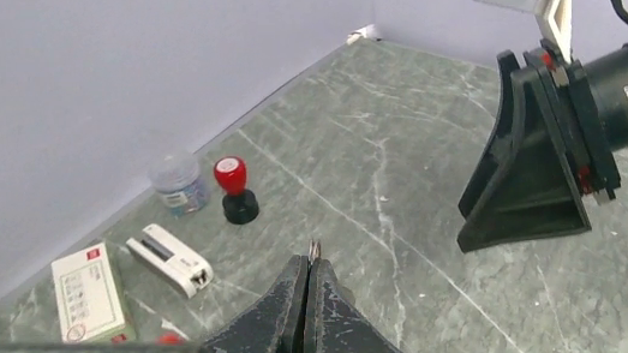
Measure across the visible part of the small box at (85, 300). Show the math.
True size: about 6.0 cm
Edges: (58, 309), (121, 290)
Size in the image = sqrt((121 - 58)^2 + (309 - 290)^2) = 66 px
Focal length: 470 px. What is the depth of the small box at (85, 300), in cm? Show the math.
Distance = focal length * true size / size in the image = 470 * 6.0 / 66 = 42.7 cm
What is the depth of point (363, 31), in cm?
88.0
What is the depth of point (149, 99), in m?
0.577
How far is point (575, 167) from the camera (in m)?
0.275
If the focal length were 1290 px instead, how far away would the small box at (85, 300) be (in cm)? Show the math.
Distance = focal length * true size / size in the image = 1290 * 6.0 / 66 = 117.3 cm
